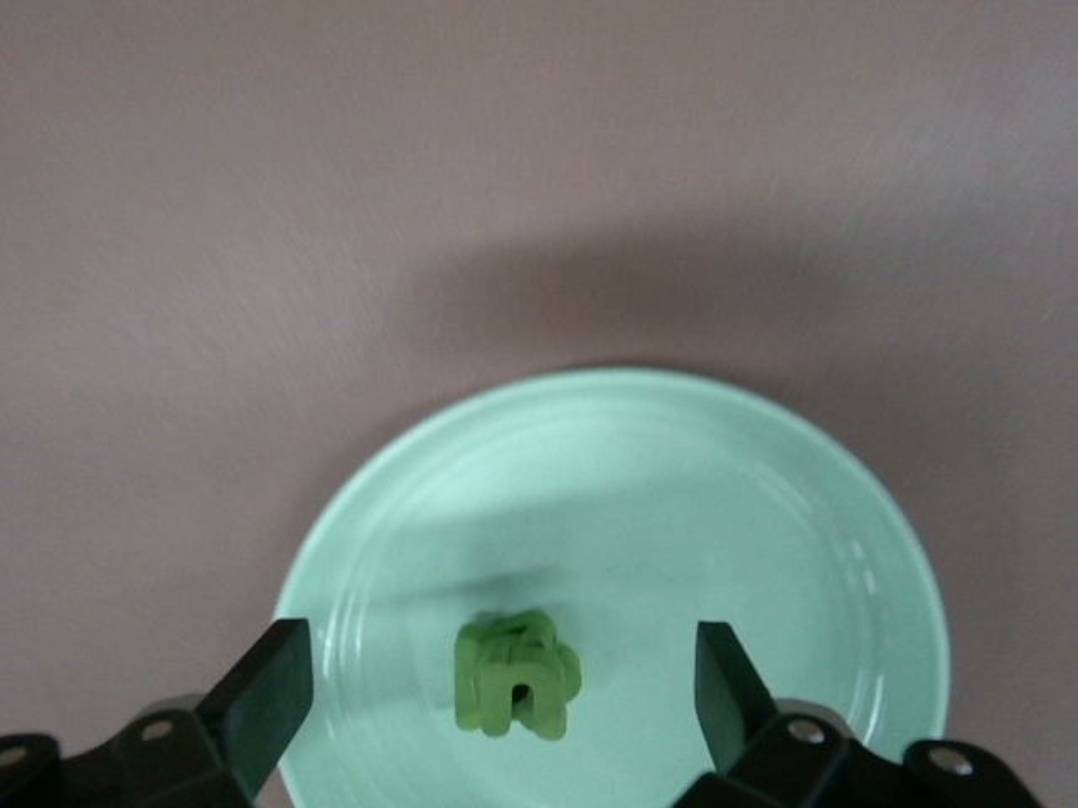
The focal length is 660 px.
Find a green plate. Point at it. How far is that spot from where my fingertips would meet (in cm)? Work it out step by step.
Where the fingertips would meet: pixel (503, 658), depth ≈ 16.4 cm
Green plate: pixel (630, 504), depth ≈ 20.4 cm
Ahead = object depth − fingertip depth = 20.4 − 16.4 = 4.0 cm
Right of the fingertips ≈ 3.7 cm
Down from the fingertips ≈ -3.3 cm
Distance = √(ahead² + right² + down²) = √(4.0² + 3.7² + (-3.3)²) = 6.4 cm
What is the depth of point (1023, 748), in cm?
22.3
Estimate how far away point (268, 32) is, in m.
0.18
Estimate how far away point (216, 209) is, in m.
0.19
